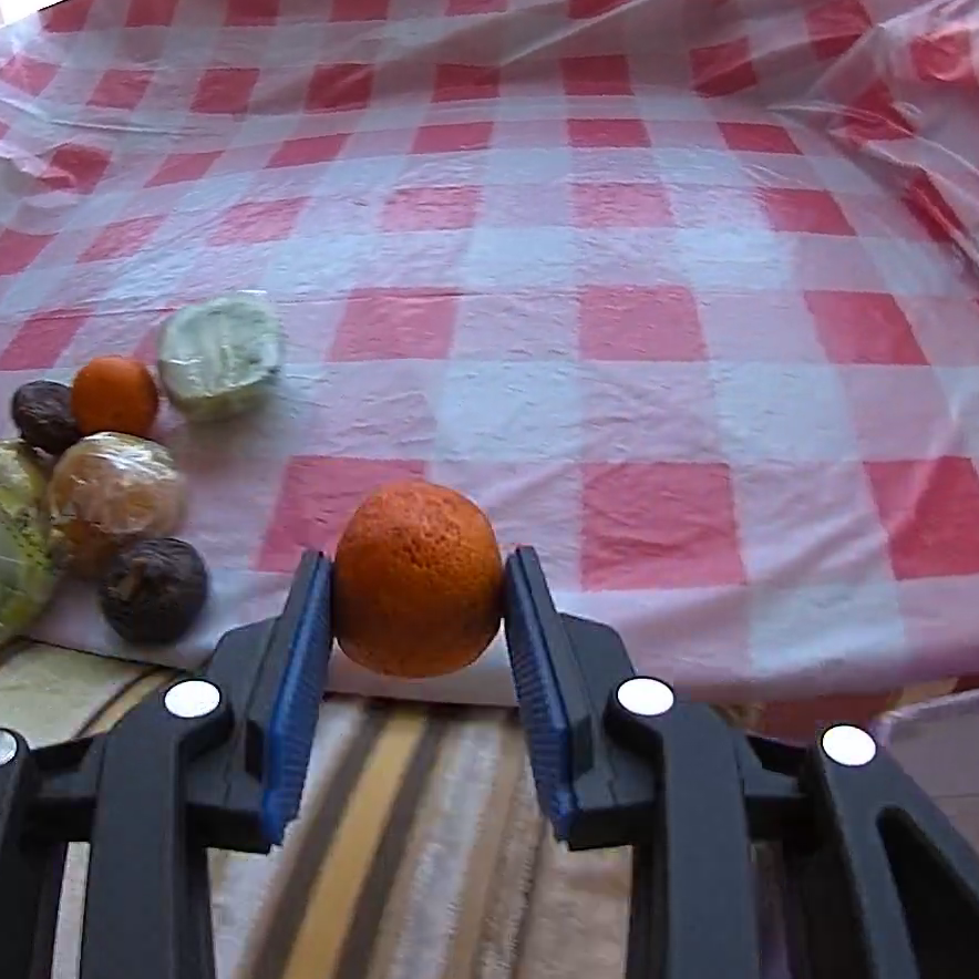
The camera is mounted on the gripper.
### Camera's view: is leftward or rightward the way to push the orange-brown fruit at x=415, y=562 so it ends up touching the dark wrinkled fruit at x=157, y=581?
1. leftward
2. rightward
1

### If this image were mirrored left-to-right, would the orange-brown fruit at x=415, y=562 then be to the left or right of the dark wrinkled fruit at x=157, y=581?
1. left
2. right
1

